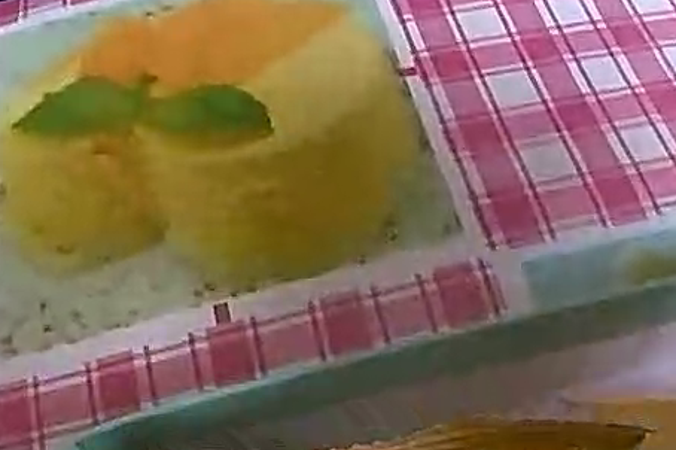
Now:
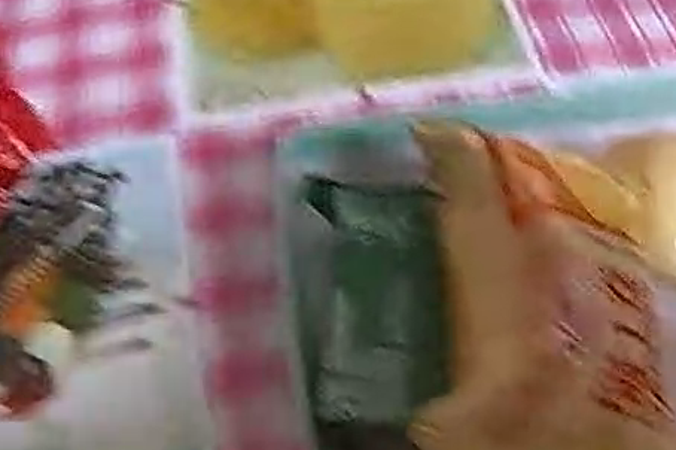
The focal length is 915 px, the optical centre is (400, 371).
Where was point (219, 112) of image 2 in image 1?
[28, 356]
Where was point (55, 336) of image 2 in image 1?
out of view
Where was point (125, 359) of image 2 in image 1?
out of view
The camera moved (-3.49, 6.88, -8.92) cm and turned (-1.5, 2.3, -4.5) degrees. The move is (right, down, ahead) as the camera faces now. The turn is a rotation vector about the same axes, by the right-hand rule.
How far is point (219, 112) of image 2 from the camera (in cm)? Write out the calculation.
In image 1: (28, 356)
Lens distortion: too large to triangulate
Depth ~ 28.7 cm
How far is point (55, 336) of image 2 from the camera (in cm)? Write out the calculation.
In image 1: out of view, so can't triangulate
Depth ~ 25.2 cm
